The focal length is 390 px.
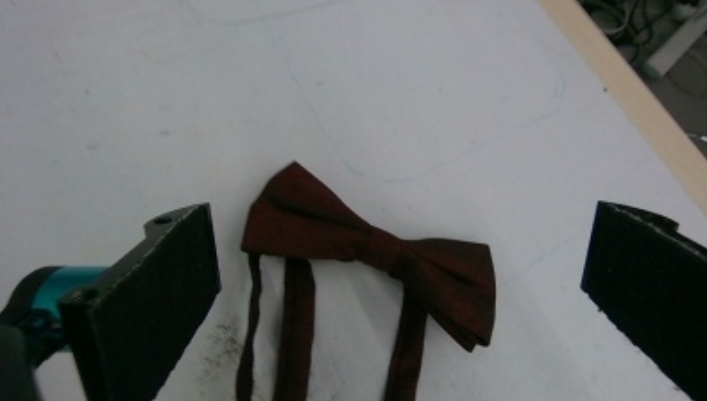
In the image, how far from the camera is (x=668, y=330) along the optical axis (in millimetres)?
72

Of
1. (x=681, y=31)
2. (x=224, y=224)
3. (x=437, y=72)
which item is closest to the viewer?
(x=224, y=224)

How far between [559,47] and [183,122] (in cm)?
25.7

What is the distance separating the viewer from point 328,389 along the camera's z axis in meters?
0.17

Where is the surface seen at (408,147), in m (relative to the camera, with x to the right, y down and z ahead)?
(0.031, -0.030, 0.219)

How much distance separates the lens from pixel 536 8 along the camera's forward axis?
288mm

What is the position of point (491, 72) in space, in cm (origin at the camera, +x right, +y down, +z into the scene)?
(9.1, -8.4, 25.4)

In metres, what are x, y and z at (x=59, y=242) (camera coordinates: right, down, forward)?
(-0.126, 0.018, 0.166)

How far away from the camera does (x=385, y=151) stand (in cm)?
21.5

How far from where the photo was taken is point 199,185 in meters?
0.19

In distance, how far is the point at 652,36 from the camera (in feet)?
4.44

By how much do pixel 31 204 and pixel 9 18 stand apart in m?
0.11

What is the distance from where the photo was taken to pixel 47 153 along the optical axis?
0.590 ft

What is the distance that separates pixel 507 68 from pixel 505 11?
2.14 inches

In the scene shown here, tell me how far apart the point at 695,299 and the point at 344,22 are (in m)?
0.23

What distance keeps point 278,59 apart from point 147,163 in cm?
9.3

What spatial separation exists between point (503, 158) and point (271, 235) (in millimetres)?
144

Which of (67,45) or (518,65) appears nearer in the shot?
(67,45)

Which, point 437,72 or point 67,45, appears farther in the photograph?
point 437,72

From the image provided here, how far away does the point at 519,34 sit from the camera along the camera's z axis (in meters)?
0.27

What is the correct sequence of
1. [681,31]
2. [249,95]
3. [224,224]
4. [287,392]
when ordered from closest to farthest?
1. [287,392]
2. [224,224]
3. [249,95]
4. [681,31]

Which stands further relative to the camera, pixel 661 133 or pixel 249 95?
pixel 661 133

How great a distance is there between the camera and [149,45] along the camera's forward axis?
21.2cm
